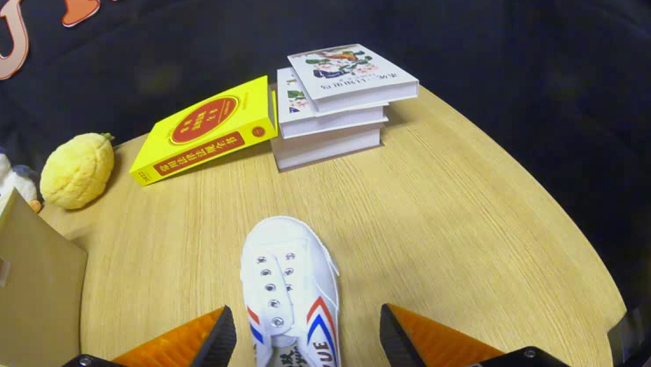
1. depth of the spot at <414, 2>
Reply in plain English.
I'd say 515 millimeters.
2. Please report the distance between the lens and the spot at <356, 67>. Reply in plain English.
I'd say 399 millimeters.
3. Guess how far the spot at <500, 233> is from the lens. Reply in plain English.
Approximately 248 millimeters.
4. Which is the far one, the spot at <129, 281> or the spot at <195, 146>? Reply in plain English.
The spot at <195, 146>.
